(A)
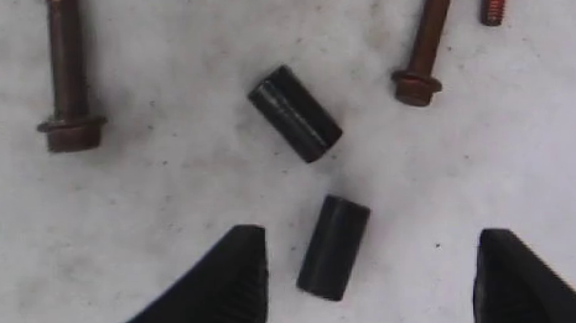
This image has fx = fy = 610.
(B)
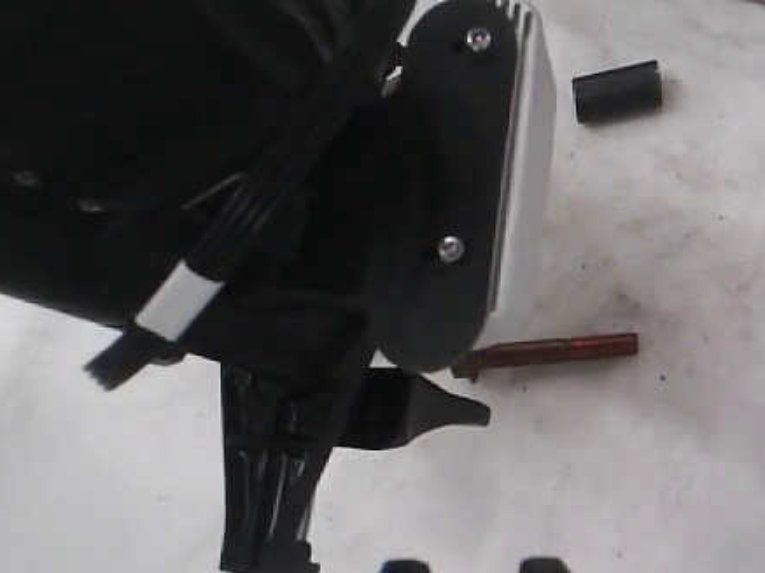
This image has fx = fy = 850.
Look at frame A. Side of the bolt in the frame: right.
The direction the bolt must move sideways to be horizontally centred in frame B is left.
